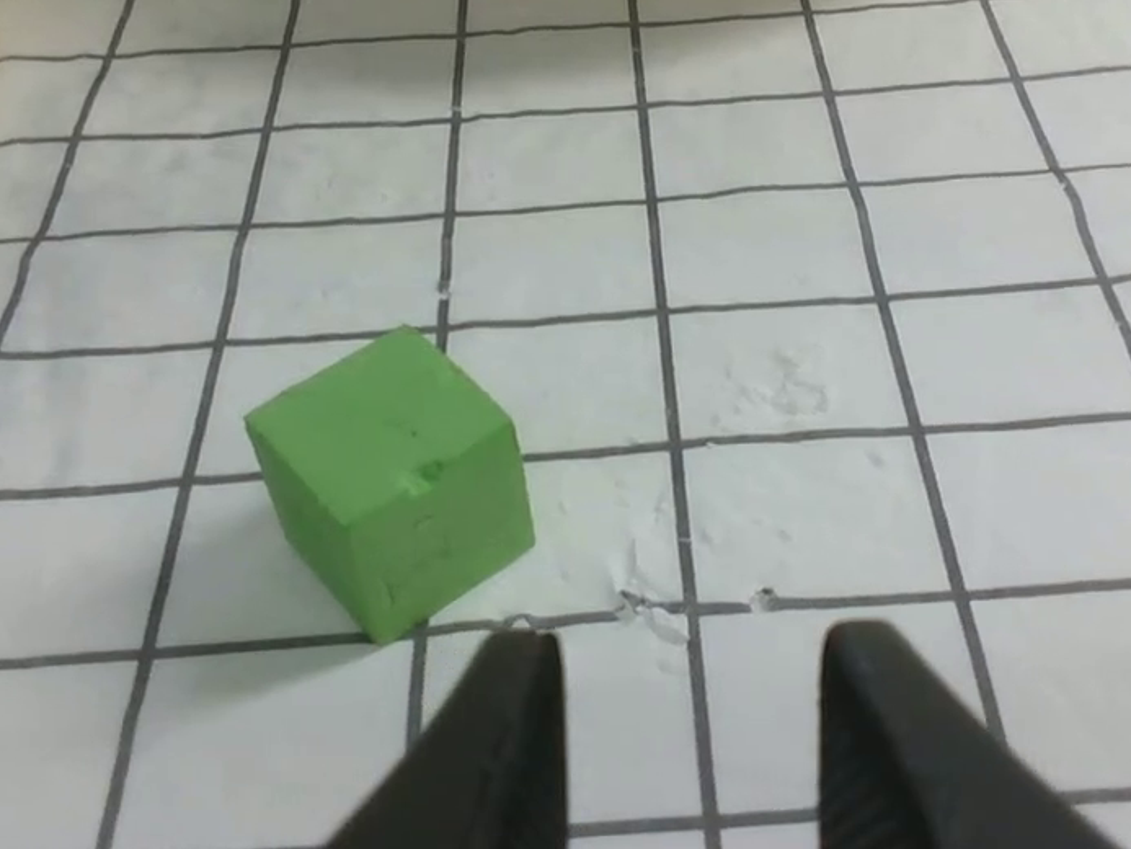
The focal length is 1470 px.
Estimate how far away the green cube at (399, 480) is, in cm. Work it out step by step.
Physical size ≈ 4.6 cm
Edge pixels: (325, 369), (471, 587)
Size in pixels = √((471 - 325)² + (587 - 369)²) = 262 px
Distance from the camera = focal length × physical size / size in pixels = 1470 × 4.6 / 262 = 25.8 cm
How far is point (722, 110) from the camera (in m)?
0.372
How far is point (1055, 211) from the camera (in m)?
0.337
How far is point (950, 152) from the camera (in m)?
0.355
